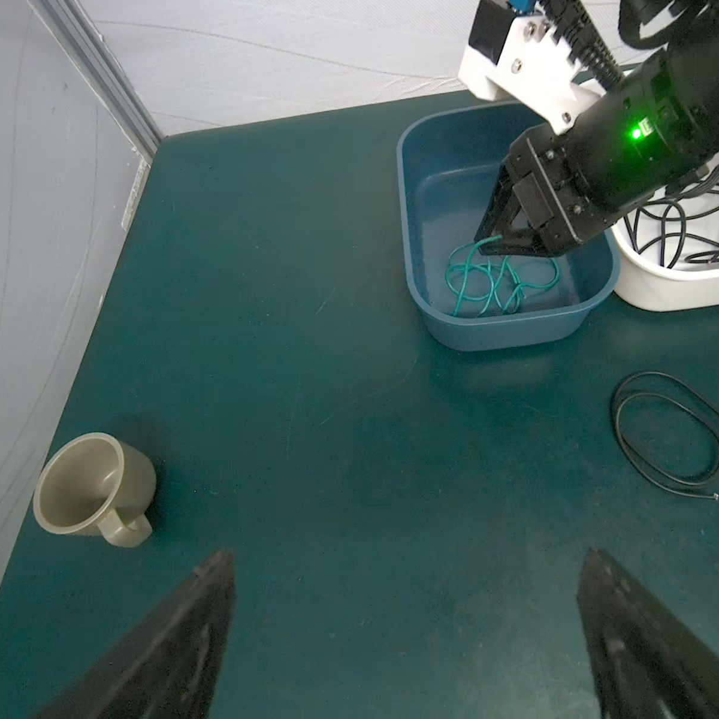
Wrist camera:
Q1. A vertical line starts at the photo's centre and slides sideways. To cross the beige cup before reaching a side edge, which way should it slide, right or left?
A: left B: right
A1. A

Q2. To get the beige cup more centred, should the arm rotate the camera a bit right?
A: no B: yes
A2. A

